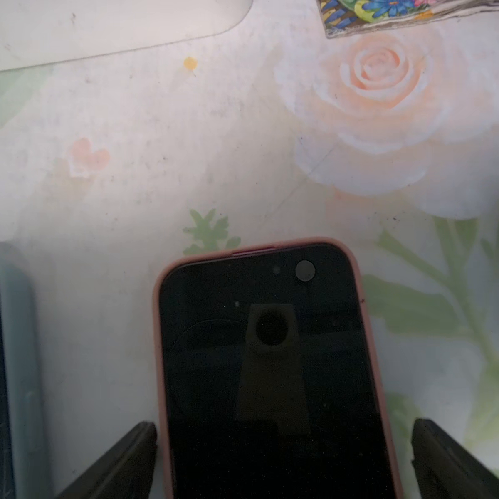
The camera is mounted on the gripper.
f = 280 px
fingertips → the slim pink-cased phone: 40 millimetres.
